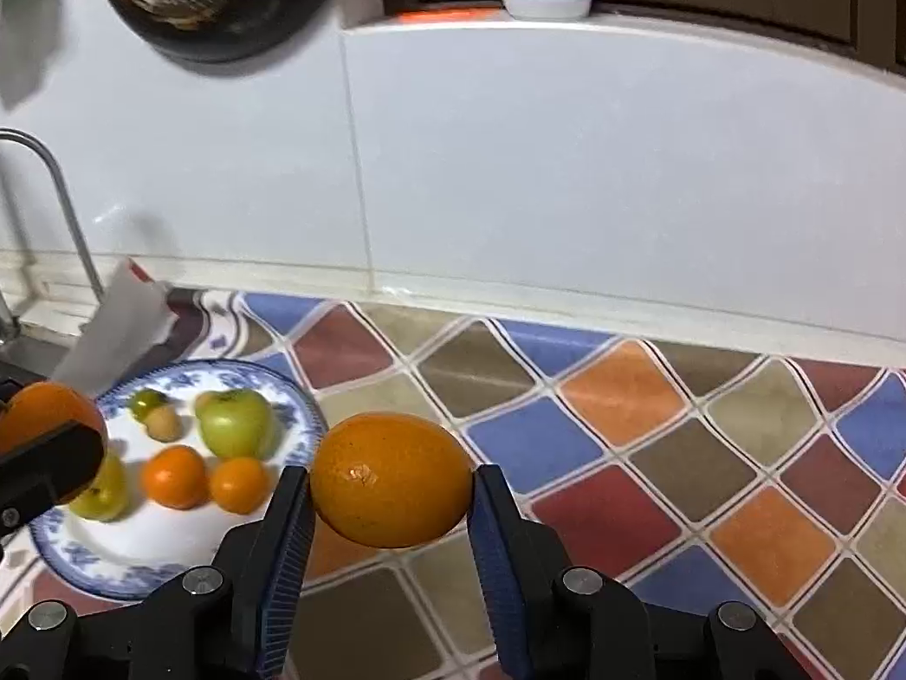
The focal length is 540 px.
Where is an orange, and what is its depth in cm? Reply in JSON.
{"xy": [390, 476], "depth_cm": 10.9}
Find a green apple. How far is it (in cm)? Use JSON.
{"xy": [236, 422], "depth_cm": 31.9}
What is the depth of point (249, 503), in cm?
29.7
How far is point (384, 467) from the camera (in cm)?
11.0
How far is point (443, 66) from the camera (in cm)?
31.1
